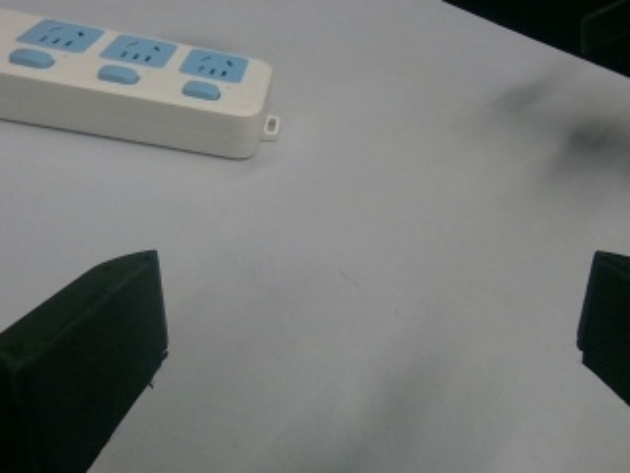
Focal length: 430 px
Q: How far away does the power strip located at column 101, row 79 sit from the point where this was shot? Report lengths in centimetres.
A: 21.9cm.
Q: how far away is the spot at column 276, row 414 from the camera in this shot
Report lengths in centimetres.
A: Roughly 14.8cm from the viewpoint.
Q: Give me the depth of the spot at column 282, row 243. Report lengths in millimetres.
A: Looks like 204mm.
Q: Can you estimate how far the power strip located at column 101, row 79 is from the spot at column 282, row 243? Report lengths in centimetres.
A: Around 12.4cm.
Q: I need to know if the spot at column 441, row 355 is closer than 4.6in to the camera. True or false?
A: False.
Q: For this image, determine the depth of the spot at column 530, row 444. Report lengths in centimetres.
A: Roughly 15.5cm from the viewpoint.
